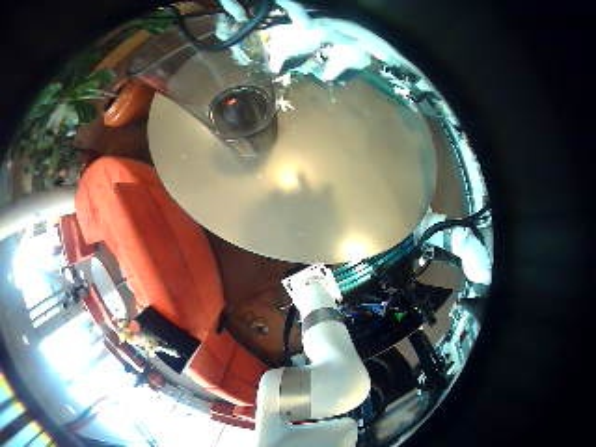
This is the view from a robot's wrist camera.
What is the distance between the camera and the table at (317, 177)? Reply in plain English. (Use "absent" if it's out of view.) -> The table at (317, 177) has a depth from the camera of 239 millimeters.
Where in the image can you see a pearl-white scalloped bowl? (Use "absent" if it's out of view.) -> absent
